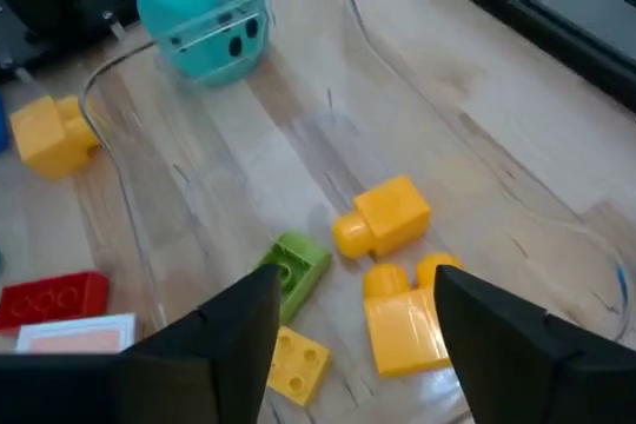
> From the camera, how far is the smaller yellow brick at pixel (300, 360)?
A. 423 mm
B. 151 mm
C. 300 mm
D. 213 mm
D.
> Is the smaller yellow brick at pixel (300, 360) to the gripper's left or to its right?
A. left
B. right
A.
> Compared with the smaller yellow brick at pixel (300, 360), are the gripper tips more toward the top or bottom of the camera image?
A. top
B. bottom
A.
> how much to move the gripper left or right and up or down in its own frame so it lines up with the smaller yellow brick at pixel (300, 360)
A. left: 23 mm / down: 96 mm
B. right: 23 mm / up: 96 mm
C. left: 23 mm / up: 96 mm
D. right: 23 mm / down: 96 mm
A.
